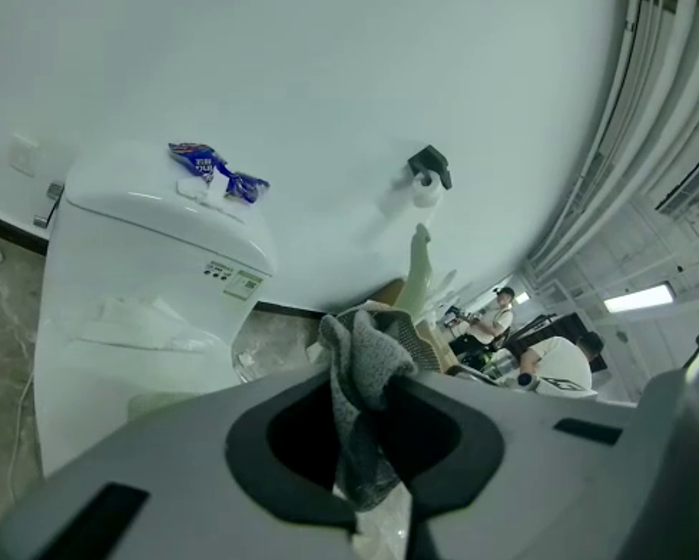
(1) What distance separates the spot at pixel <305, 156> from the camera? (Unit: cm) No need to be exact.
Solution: 53 cm
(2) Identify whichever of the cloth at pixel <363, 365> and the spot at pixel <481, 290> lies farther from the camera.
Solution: the spot at pixel <481, 290>
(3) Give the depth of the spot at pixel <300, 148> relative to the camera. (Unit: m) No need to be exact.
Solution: 0.50 m
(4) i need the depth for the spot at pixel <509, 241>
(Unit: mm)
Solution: 1868 mm
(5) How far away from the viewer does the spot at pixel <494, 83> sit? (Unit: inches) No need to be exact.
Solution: 19 in
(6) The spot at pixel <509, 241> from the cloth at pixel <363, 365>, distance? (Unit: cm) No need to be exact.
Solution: 243 cm
